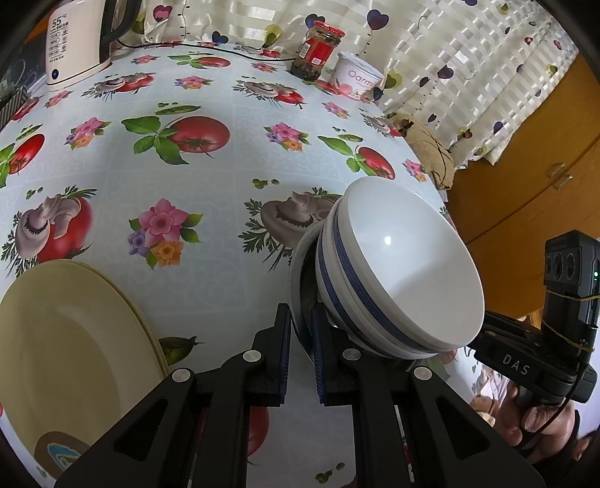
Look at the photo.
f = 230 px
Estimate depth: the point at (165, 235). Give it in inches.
5.8
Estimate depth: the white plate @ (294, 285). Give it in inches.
4.9
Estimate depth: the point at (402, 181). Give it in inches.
12.7
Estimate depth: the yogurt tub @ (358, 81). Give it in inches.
14.8
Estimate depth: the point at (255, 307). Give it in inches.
6.1
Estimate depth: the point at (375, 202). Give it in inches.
5.5
